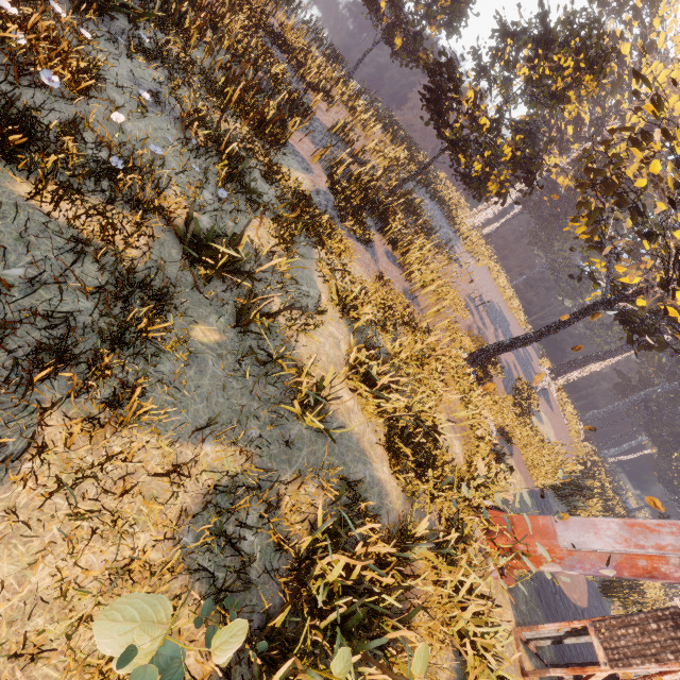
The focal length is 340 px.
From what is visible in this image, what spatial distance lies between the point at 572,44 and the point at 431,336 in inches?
538

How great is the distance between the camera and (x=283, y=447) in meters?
6.12

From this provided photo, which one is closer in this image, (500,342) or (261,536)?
(261,536)

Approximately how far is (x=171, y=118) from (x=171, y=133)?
1.98ft

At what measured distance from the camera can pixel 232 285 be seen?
6.95m

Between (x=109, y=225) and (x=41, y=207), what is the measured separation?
2.93 ft

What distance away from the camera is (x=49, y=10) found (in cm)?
698

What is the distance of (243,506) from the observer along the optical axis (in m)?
4.61

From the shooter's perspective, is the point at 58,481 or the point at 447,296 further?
the point at 447,296

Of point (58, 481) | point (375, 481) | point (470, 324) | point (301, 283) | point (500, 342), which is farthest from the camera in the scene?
point (470, 324)

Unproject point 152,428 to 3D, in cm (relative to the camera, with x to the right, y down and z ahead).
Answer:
(-245, 116, 445)

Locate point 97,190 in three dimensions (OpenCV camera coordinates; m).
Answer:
(-4.13, -2.54, 5.79)

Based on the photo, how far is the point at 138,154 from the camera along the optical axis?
274 inches

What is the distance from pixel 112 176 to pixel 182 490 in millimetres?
5620

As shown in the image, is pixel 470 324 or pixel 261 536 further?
pixel 470 324

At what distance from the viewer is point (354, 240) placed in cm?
1484

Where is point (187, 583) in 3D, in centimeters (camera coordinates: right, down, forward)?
(-166, 266, 371)

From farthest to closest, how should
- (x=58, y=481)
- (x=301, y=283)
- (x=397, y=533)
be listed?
(x=301, y=283) → (x=397, y=533) → (x=58, y=481)

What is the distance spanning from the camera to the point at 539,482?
1825 cm

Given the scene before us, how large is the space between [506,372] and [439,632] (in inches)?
830

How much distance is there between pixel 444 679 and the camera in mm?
6359

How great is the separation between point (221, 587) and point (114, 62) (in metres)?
10.8

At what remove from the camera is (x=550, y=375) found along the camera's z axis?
3953 centimetres
